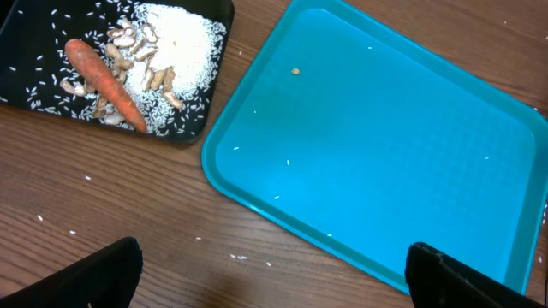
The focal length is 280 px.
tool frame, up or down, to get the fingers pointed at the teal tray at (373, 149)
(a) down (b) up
a
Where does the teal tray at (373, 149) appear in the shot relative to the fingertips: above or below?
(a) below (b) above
b
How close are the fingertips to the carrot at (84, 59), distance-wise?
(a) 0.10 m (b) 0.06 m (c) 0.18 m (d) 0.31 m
d
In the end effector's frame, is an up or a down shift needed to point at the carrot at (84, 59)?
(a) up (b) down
a
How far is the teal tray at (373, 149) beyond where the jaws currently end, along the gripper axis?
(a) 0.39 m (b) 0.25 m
b
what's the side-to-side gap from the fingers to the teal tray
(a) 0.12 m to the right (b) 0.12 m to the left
a
